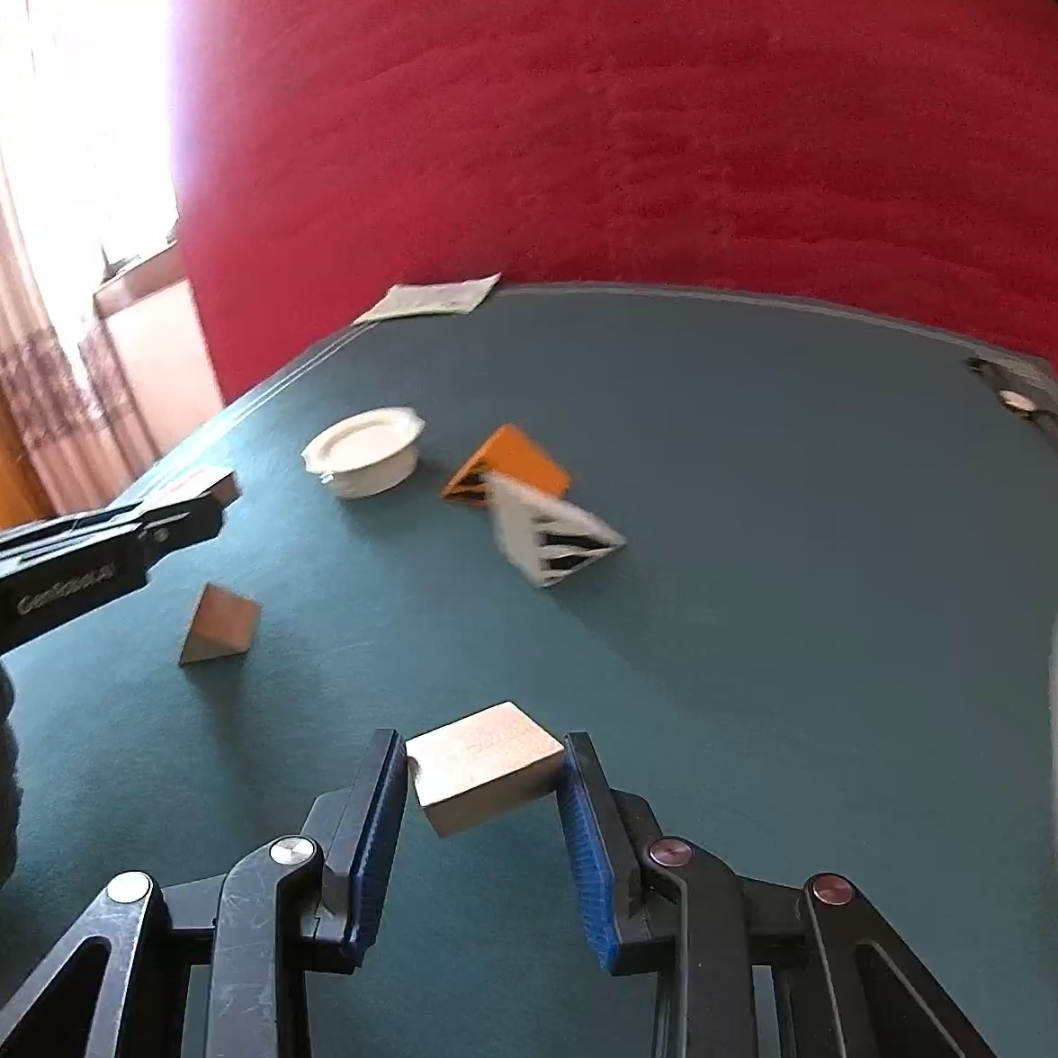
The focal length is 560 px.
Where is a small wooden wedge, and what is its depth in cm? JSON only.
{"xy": [220, 626], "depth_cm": 21.9}
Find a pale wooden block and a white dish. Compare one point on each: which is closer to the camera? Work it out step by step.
Pale wooden block: at (488, 766), depth: about 10.8 cm
White dish: at (369, 451), depth: about 28.1 cm
Comparison: 10.8 < 28.1
Closer to the camera: pale wooden block
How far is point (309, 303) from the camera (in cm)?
69.1
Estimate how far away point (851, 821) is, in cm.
12.2
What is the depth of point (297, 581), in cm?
24.7
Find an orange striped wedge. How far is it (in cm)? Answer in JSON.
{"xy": [517, 460], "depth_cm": 24.9}
